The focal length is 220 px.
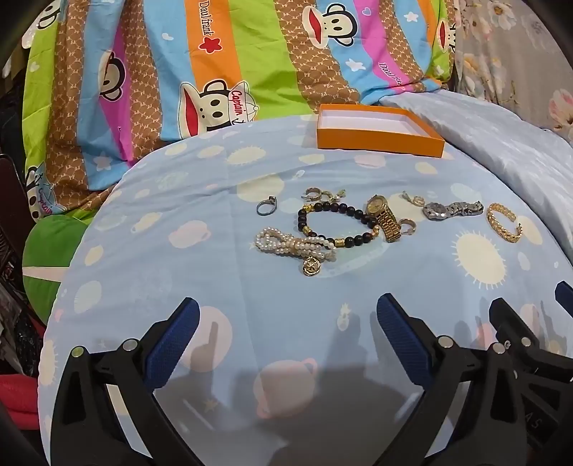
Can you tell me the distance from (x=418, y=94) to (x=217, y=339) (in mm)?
860

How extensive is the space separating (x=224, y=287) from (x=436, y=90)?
1.022 meters

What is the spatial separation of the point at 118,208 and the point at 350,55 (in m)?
0.747

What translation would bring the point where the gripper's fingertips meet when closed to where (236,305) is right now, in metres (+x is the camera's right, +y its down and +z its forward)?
(-0.035, 0.016, 0.017)

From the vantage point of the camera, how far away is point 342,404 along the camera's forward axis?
93 millimetres

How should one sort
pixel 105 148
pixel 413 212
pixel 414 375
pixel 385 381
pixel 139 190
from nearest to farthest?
pixel 414 375 < pixel 385 381 < pixel 413 212 < pixel 139 190 < pixel 105 148

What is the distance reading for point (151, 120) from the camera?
1.565 ft

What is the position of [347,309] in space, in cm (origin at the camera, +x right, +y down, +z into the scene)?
(4.0, 5.1, 13.6)

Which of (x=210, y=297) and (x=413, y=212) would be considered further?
(x=413, y=212)

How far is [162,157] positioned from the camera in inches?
15.14

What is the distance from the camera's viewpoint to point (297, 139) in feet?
1.152

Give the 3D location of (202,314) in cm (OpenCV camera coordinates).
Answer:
(-6.1, 5.9, 14.4)

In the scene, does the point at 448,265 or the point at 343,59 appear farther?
the point at 343,59

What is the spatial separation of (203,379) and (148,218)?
0.683 ft

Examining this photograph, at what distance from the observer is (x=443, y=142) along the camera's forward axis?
0.258m

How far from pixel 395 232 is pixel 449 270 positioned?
0.059 meters

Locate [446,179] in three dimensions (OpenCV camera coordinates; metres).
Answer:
(0.216, -0.073, 0.234)

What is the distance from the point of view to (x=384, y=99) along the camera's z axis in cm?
47.2

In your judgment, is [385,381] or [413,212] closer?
[385,381]

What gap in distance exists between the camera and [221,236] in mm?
200

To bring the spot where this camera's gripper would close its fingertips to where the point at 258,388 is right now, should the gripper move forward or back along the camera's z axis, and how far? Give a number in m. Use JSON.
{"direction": "back", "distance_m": 0.025}

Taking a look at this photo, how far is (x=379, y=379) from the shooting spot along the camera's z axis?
0.327 ft

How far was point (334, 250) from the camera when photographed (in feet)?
0.558

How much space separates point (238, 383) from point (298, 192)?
7.45 inches

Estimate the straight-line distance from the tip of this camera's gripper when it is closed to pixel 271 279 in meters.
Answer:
0.032

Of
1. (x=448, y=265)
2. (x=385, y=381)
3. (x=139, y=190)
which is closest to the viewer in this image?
(x=385, y=381)

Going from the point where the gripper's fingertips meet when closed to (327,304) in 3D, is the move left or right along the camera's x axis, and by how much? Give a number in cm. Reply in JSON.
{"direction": "right", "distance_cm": 2.8}
